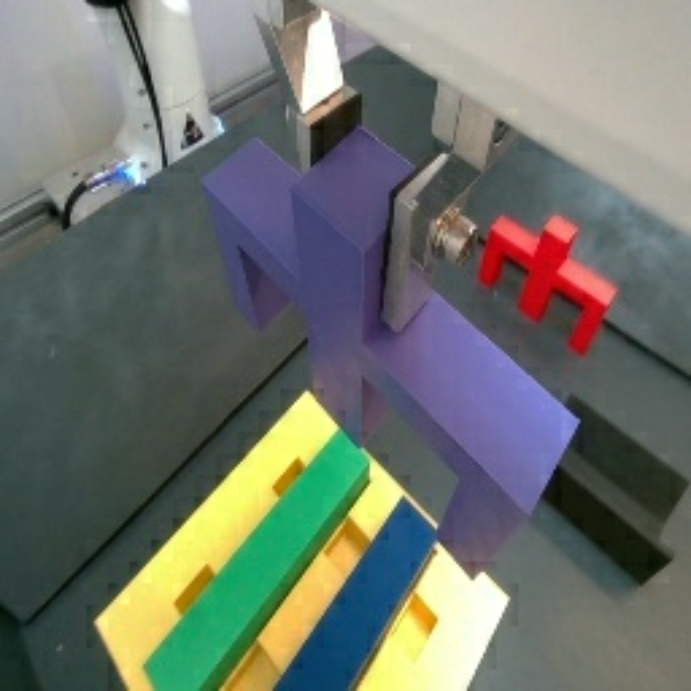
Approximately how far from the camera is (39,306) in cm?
38.2

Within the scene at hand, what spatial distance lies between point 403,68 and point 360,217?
1.917 ft

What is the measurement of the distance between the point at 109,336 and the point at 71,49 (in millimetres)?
497

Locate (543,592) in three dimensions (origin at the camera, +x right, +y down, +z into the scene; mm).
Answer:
(191, 170, 388)

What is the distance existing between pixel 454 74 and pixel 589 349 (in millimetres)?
556

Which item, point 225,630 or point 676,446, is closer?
point 225,630

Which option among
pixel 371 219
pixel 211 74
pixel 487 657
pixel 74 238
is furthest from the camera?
pixel 211 74

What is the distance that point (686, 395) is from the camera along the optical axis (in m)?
0.501

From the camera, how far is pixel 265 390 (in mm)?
505

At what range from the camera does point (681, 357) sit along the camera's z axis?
514 mm

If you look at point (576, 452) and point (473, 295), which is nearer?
point (576, 452)

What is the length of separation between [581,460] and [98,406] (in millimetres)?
496

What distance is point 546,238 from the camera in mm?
501

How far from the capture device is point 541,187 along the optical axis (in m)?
0.636

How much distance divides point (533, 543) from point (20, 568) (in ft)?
1.546

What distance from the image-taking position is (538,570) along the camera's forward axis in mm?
398

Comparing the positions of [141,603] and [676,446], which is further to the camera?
[676,446]

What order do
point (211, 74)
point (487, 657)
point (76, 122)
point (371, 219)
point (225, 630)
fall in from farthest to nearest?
point (211, 74)
point (76, 122)
point (487, 657)
point (225, 630)
point (371, 219)

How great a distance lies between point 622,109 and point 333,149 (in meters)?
0.090

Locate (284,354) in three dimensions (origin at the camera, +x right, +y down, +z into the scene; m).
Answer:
(-0.064, 0.006, 0.517)

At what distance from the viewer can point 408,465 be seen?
454 mm

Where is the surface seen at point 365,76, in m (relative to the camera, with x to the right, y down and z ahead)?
(0.039, -0.282, 0.582)

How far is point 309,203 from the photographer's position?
0.125 m
